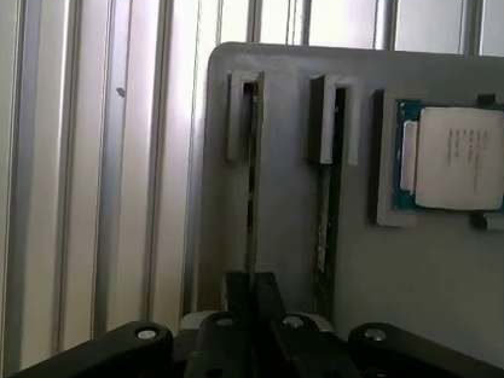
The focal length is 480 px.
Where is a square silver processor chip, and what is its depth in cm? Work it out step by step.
Position in the image: (461, 140)
Endpoints: (458, 209), (464, 107)
Span in the image = sqrt((464 - 458)^2 + (209 - 107)^2) = 102 px
Physical span: about 4.3 cm
Depth = focal length * physical span / span in the image = 480 * 4.3 / 102 = 20.2 cm
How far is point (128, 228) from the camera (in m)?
0.215
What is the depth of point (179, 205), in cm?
21.6
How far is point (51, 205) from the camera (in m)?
0.214
